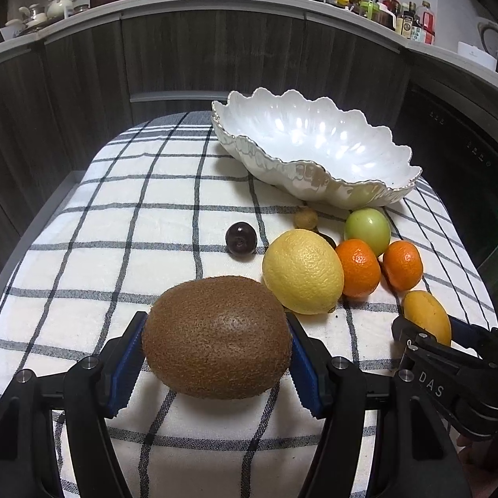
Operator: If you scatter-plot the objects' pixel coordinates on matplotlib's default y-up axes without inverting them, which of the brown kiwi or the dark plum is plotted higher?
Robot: the brown kiwi
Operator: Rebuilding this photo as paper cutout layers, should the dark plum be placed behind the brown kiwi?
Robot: yes
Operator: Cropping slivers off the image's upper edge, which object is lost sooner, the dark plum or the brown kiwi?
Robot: the dark plum
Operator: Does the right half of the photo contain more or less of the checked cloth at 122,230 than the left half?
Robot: less
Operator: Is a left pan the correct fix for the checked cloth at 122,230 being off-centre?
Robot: yes
